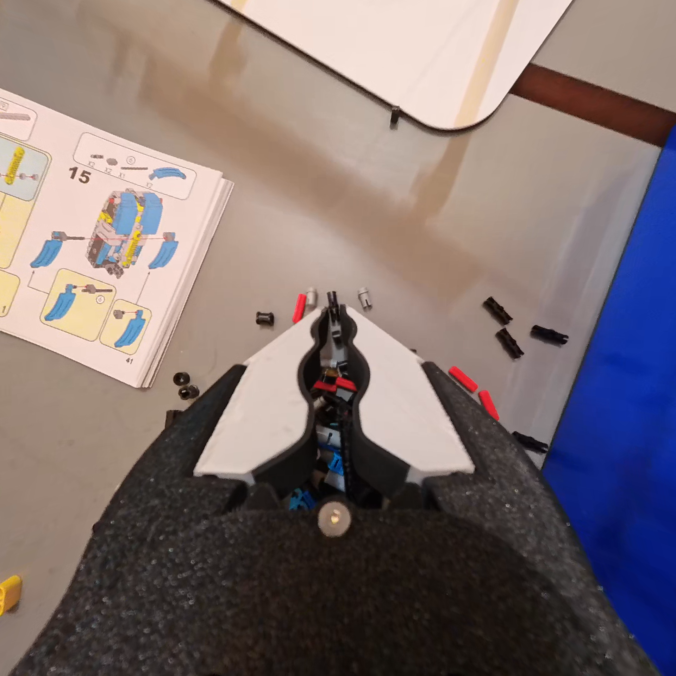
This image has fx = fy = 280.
Q1. What's the distance to point 33,331 from the camera position?
A1. In this image, the depth of point 33,331 is roughly 16.1 cm.

Q2. Work out how far point 468,363 is from the camera's viewpoint.
A2. Looking through the camera, point 468,363 is about 14.9 cm away.

Q3. Please tell me the depth of point 63,124 as seen from the camera.
A3. The distance between the camera and point 63,124 comes out to 16.2 cm.

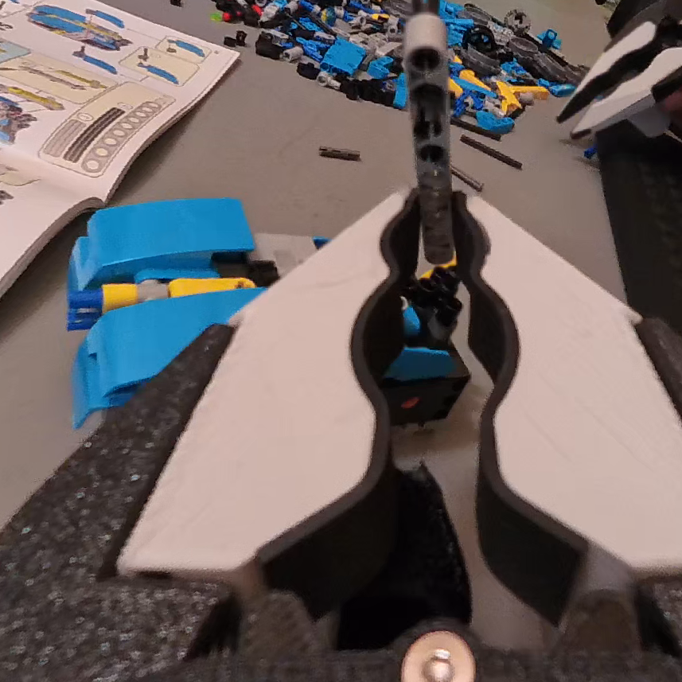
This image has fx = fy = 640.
Q4. What's the distance to point 178,453 from the camera position?
A4. In this image, the depth of point 178,453 is roughly 8.1 cm.

Q5. Work out how far point 210,395 is from the camera's viewpoint.
A5. Looking through the camera, point 210,395 is about 8.8 cm away.

Q6. Please tell me the depth of point 52,332 as seen from the camera.
A6. The distance between the camera and point 52,332 comes out to 22.9 cm.

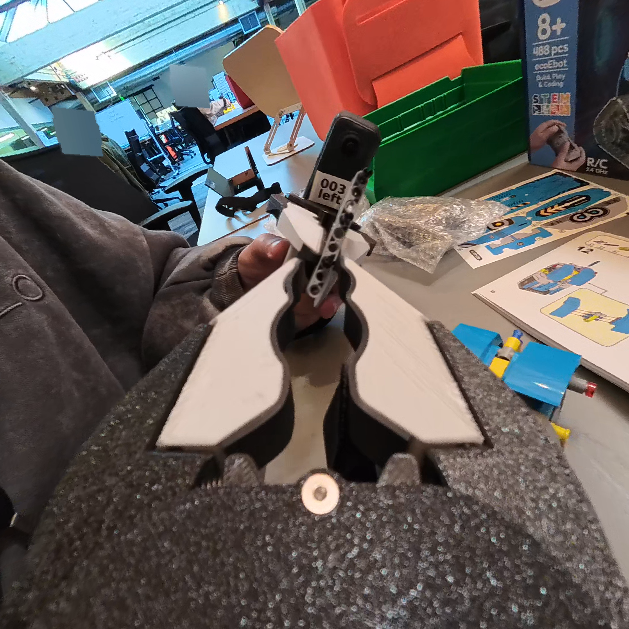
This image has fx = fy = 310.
Q7. What's the distance to point 263,565 from the camera position?
A7. In this image, the depth of point 263,565 is roughly 4.7 cm.

Q8. Work out how far point 608,538 is from the camera's viewpoint.
A8. Looking through the camera, point 608,538 is about 14.9 cm away.

Q9. Please tell me the depth of point 39,509 as seen from the camera.
A9. The distance between the camera and point 39,509 comes out to 20.7 cm.

